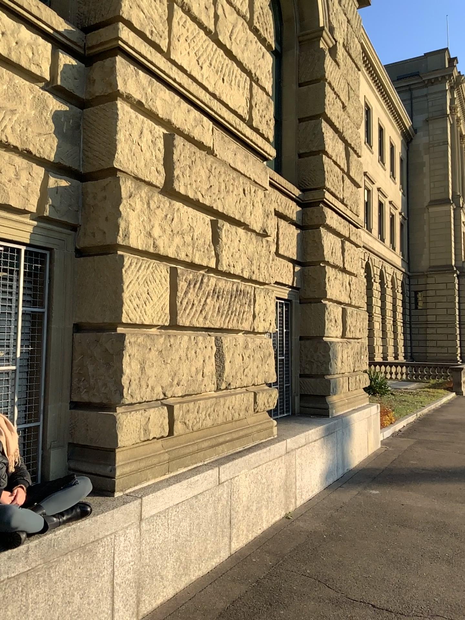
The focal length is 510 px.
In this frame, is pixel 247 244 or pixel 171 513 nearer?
pixel 171 513

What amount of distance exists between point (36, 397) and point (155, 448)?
0.85 metres

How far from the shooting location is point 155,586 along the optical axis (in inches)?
127

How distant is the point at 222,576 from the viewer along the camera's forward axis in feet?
12.0

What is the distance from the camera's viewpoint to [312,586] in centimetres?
355

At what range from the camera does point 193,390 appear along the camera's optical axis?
12.9 feet

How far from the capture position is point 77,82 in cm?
351

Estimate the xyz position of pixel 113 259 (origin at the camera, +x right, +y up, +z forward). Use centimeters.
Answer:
(-77, 29, 337)

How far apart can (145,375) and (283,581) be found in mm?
1759

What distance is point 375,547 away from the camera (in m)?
4.19

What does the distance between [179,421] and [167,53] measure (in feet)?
8.98

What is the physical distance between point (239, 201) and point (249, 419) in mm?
2045

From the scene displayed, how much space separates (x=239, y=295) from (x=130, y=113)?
6.23 feet

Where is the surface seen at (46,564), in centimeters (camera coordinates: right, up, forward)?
(-90, -126, 249)

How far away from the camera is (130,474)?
3299 mm

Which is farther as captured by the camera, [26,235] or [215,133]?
[215,133]

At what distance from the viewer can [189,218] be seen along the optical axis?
403 cm

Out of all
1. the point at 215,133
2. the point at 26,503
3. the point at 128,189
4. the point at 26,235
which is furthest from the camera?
the point at 215,133

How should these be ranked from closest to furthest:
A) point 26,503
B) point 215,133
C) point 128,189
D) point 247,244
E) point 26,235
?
point 26,503
point 26,235
point 128,189
point 215,133
point 247,244

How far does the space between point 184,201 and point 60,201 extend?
39.7 inches

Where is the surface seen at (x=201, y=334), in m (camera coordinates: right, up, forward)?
(-0.24, -0.24, 4.05)

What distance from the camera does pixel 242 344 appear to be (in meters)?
4.67

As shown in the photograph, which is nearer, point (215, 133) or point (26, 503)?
point (26, 503)
